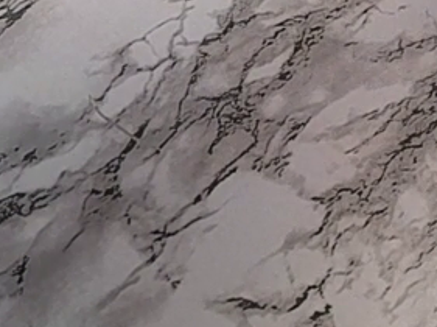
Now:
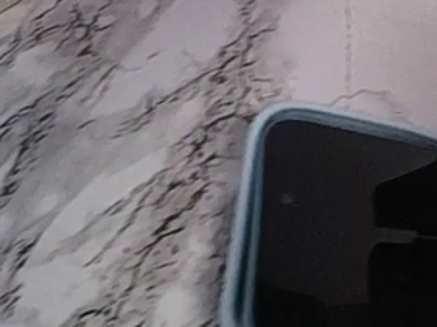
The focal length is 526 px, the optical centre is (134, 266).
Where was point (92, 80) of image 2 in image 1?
[355, 11]
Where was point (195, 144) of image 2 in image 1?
[433, 85]
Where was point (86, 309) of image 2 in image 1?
[343, 186]
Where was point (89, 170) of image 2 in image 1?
[352, 80]
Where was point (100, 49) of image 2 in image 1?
out of view
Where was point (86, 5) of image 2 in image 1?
out of view
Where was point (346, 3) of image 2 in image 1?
out of view
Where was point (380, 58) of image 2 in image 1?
out of view
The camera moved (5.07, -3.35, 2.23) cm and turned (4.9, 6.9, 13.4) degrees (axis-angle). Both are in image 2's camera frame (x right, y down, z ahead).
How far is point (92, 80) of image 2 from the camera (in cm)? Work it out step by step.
Match in image 1: (355, 11)
Lens distortion: too large to triangulate
Depth by eye ≈ 15.7 cm
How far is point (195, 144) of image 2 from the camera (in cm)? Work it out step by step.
Match in image 1: (433, 85)
Lens distortion: too large to triangulate
Depth by eye ≈ 14.7 cm
